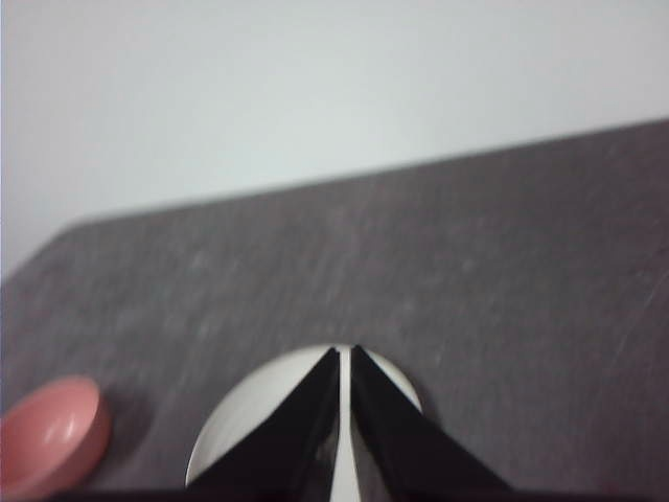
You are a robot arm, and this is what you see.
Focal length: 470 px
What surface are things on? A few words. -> A dark grey tabletop
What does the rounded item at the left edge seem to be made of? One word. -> Plastic
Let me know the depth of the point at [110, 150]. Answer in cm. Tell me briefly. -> The depth is 87.4 cm.
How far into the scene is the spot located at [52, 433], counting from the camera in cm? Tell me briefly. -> 49.2 cm from the camera.
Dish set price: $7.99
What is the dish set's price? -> The dish set costs $7.99.
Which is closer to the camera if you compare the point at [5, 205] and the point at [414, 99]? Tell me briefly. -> It's the point at [414, 99].
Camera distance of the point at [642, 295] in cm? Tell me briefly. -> Maybe 43.6 cm.
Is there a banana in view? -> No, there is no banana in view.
